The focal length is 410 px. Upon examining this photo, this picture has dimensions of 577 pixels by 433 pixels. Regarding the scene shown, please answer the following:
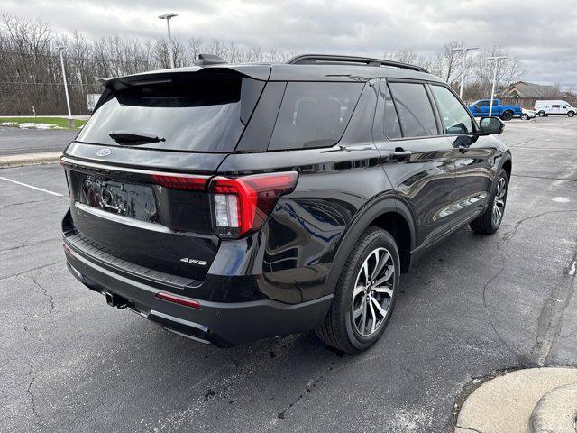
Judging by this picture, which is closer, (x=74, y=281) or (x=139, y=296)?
(x=139, y=296)

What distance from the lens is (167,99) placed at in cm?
236

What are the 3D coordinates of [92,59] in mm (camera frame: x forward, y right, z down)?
(52000, -25109, -20145)

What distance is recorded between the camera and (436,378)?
2.53 metres

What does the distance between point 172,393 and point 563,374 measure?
7.85 feet

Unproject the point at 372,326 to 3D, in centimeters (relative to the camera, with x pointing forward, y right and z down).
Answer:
(280, 58, 76)

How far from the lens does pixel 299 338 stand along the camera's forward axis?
2.98 meters

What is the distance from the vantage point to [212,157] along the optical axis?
194cm

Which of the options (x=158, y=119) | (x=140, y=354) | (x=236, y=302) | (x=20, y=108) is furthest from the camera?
(x=20, y=108)

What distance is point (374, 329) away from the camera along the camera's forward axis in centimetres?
282

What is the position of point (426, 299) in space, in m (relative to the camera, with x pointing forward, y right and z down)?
(3.54, 1.21, 0.73)

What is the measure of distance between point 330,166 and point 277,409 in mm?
1402

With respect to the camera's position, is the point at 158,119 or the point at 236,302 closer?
the point at 236,302

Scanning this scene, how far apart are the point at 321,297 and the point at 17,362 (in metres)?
2.14

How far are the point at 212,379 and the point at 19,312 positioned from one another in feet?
6.46

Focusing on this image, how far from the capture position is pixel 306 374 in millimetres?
2584

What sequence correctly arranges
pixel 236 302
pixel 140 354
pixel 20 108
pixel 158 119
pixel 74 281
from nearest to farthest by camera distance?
pixel 236 302 < pixel 158 119 < pixel 140 354 < pixel 74 281 < pixel 20 108

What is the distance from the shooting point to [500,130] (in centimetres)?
445

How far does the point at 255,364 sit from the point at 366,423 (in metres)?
0.83

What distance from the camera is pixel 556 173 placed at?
10.1m

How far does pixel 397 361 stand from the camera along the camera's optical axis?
8.87 feet

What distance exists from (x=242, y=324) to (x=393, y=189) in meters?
1.38
